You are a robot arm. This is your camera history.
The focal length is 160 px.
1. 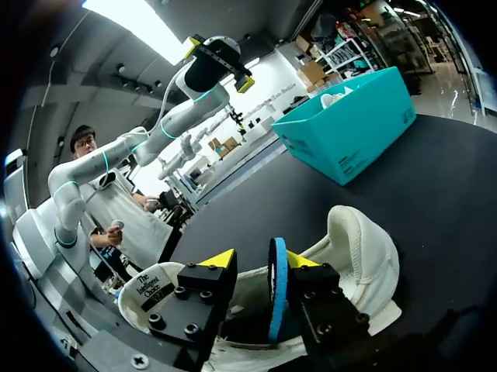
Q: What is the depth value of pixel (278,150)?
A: 0.78 m
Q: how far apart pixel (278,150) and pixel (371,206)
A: 0.63 m
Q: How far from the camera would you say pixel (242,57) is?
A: 3.52 m
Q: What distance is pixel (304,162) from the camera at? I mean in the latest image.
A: 0.48 m
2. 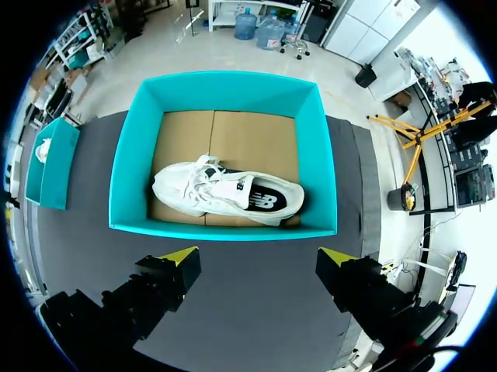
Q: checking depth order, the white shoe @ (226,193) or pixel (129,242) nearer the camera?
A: the white shoe @ (226,193)
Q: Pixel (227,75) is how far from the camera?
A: 0.25 m
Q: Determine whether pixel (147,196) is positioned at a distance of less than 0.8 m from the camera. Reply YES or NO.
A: YES
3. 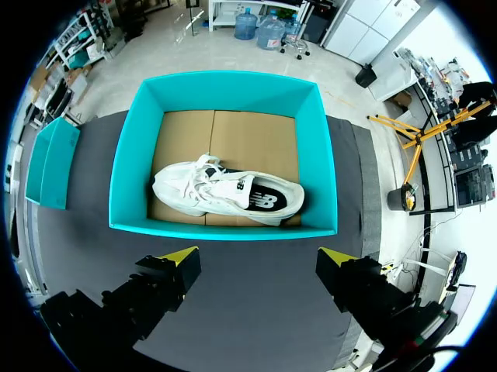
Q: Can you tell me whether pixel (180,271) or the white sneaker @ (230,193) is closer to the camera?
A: pixel (180,271)
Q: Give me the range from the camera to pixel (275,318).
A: 0.32 m
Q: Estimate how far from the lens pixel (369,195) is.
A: 0.41 m
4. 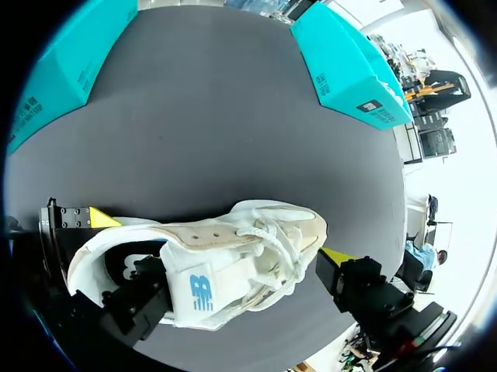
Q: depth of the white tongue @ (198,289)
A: 0.08 m
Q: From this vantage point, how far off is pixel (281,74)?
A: 0.25 m
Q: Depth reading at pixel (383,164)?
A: 0.42 m
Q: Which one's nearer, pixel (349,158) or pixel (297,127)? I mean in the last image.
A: pixel (297,127)
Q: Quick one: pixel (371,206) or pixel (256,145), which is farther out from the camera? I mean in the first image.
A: pixel (256,145)
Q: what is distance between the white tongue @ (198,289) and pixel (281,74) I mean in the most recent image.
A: 0.34 m
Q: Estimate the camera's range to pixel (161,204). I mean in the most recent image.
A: 0.17 m
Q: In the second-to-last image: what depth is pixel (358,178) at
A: 0.41 m
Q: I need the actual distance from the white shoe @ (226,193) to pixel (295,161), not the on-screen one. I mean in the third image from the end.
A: 0.21 m
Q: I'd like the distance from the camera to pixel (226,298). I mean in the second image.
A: 0.31 m
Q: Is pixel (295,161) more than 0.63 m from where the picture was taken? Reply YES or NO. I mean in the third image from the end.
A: NO
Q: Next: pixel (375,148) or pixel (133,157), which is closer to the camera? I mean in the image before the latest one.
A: pixel (133,157)
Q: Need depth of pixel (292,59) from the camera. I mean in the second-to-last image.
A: 1.46 m
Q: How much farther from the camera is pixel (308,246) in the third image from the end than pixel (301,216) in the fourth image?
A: 0.18 m
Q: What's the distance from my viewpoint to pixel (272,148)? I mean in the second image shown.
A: 0.38 m
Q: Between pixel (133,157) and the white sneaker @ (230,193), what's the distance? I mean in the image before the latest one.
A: 0.21 m
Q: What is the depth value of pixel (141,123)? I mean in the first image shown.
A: 3.87 m
